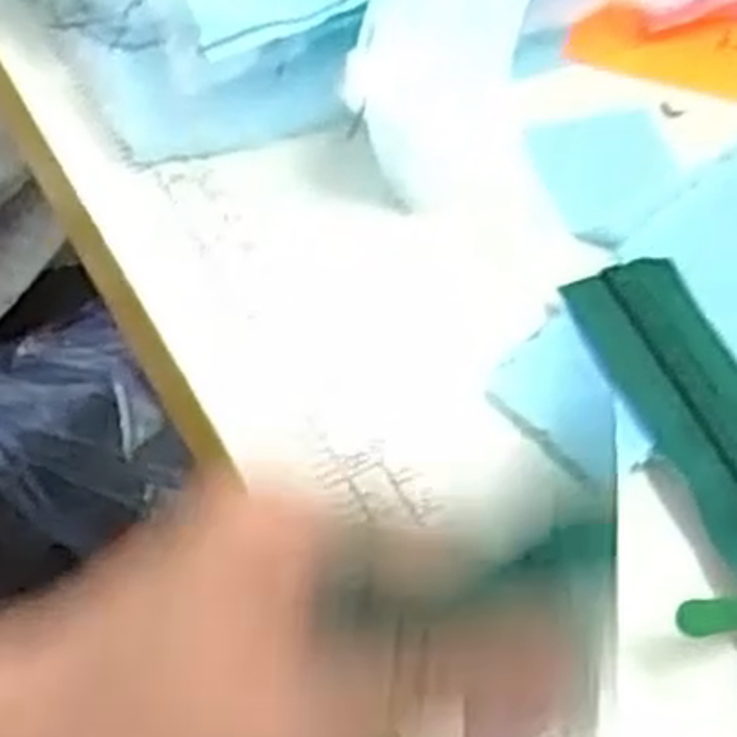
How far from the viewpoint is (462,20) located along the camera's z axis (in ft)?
1.26

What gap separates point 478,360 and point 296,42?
0.11 meters

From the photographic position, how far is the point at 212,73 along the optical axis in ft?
1.17

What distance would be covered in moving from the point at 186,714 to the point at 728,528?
0.15m

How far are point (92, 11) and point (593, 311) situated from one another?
166 millimetres

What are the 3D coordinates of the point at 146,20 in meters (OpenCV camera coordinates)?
(-0.061, -0.095, 0.367)

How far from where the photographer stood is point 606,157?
375 millimetres

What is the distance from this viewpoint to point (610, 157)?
1.231ft

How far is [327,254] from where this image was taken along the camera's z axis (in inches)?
13.96

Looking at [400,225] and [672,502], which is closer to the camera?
[672,502]

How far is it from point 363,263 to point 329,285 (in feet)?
0.04

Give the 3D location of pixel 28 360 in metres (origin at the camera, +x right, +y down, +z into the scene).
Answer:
(-0.164, -0.004, 0.628)

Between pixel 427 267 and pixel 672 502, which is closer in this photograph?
pixel 672 502

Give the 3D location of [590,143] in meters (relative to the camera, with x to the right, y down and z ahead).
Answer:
(0.063, -0.064, 0.380)

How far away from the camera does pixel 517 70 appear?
1.292ft

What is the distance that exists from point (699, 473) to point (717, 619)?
4.1cm

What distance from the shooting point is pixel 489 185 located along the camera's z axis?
1.209ft

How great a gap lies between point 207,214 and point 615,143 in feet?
0.39

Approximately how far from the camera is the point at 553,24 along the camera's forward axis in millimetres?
395

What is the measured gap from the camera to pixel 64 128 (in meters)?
0.38
